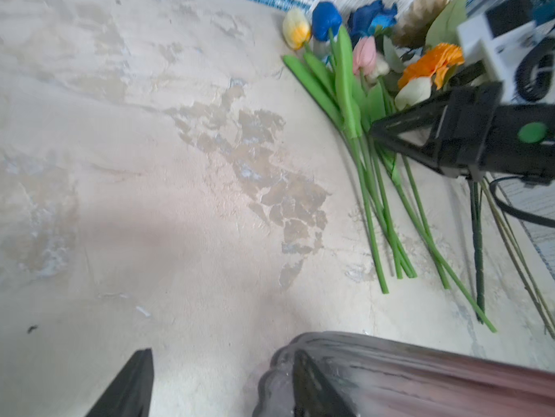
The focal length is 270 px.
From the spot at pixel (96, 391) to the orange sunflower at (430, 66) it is 485 millimetres.
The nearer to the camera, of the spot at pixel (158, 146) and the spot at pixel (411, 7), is the spot at pixel (158, 146).
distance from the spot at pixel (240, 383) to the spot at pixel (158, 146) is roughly 169 millimetres
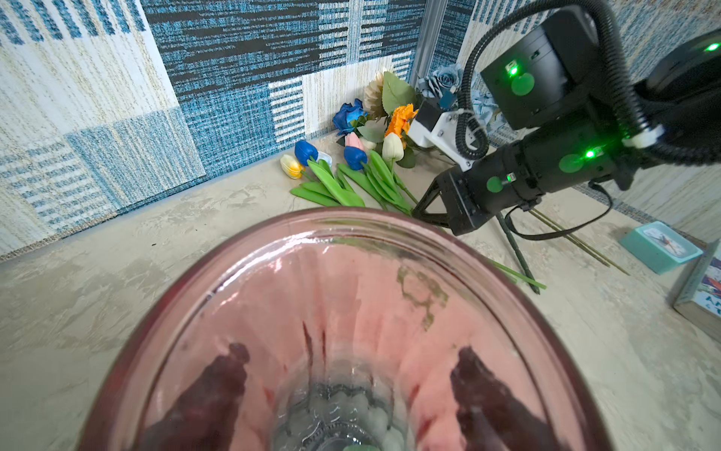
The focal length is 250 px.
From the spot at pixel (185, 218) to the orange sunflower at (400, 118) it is 366 millimetres.
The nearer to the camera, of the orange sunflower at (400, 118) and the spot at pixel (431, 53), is the orange sunflower at (400, 118).
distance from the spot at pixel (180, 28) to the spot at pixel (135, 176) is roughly 199 millimetres
